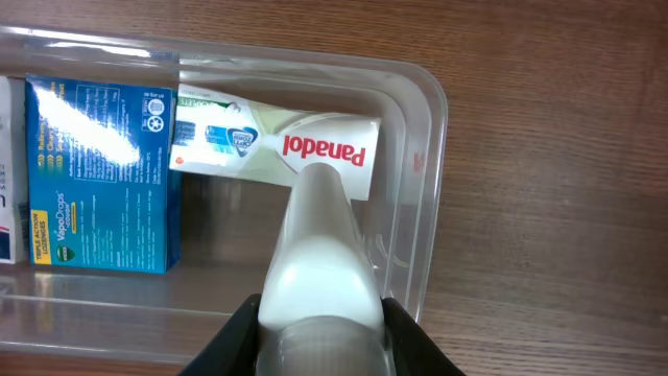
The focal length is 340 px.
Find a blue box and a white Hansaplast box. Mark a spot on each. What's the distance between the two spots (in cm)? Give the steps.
Blue box: at (102, 183), depth ≈ 19.3 cm
White Hansaplast box: at (15, 141), depth ≈ 18.6 cm
Gap in the image plane ≈ 4.9 cm
Depth gap = 19.3 − 18.6 = 0.7 cm
Distance = √(gap in the image plane² + depth gap²) = √(4.9² + 0.7²) = 4.9 cm
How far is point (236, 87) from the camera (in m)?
0.225
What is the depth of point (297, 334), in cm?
7.6
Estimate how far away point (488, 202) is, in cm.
23.7
